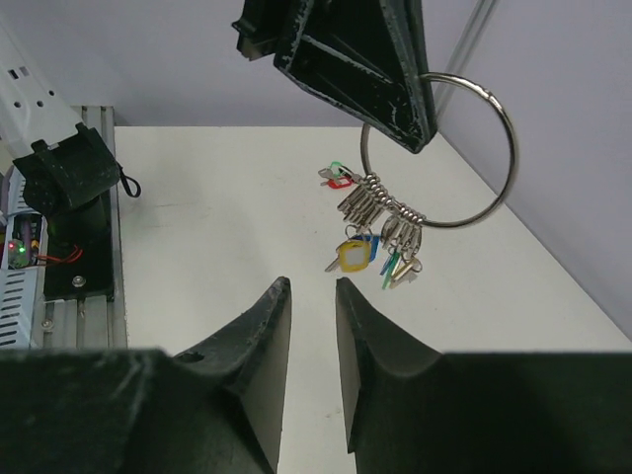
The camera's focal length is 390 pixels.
Along the camera's viewing axis, pixel <32, 272> is 445 mm out.
The distance between the lens and pixel <591, 285> is 658 mm.
In camera coordinates, pixel <188, 203> has a depth of 573 mm.
Between pixel <106, 126> and pixel <494, 377>, the lens is nearest to pixel <494, 377>.
The depth of pixel <611, 241> is 629 mm.
Pixel <330, 204> sits 648 mm from the camera.
Measured point to point, pixel <188, 203> and pixel <106, 126> are 233 mm apart.
